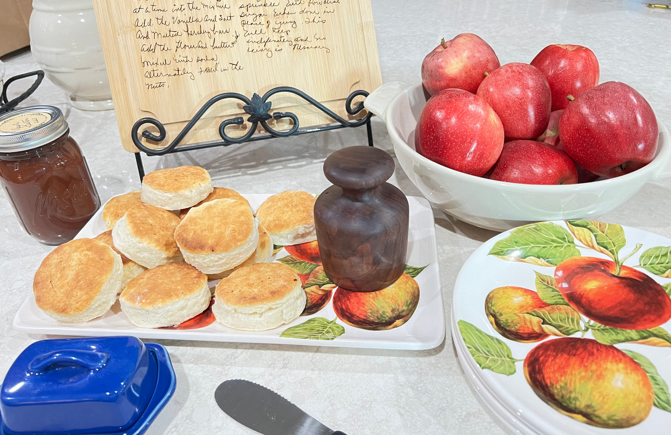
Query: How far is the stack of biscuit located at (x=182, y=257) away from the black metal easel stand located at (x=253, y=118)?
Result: About 0.197 meters
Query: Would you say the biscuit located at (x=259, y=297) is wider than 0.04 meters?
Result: Yep
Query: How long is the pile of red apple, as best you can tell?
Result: About 0.203 meters
